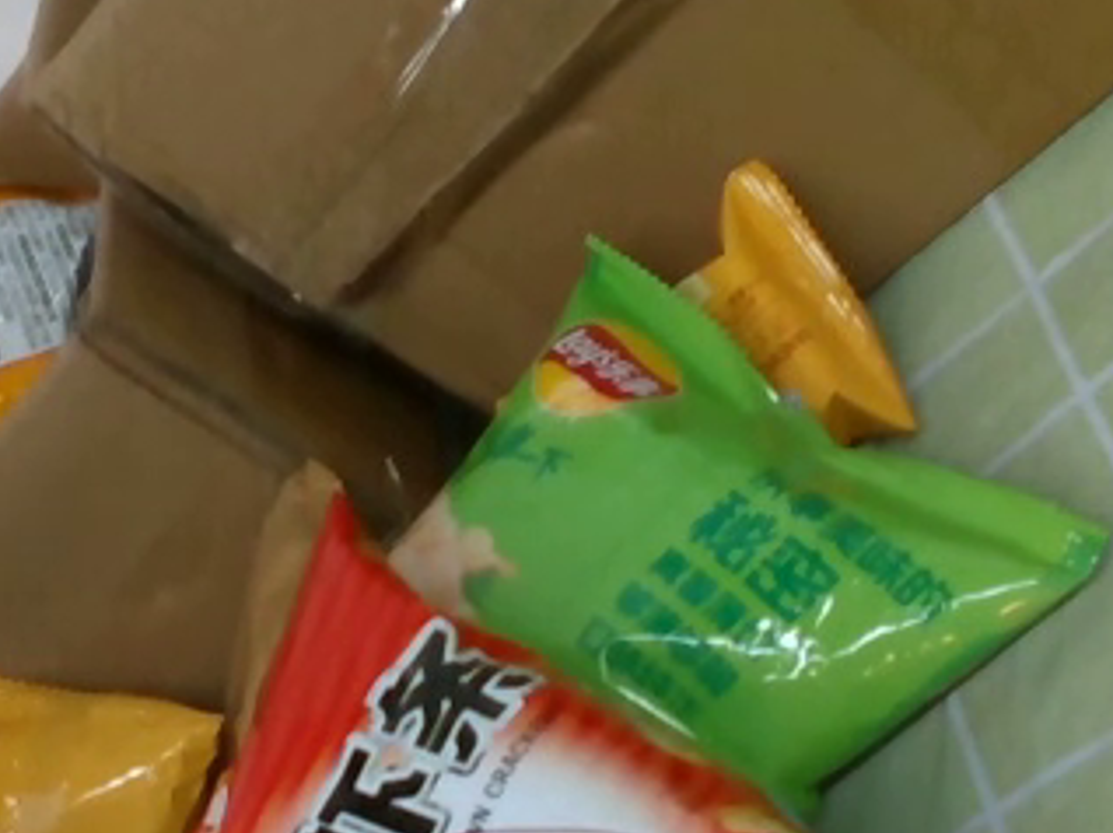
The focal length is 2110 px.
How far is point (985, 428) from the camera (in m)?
0.459
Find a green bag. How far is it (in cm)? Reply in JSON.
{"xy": [768, 589], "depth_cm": 41.3}
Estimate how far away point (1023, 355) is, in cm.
46.2
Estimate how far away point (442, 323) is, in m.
0.510
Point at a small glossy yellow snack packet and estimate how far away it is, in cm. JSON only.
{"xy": [778, 285], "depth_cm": 47.6}
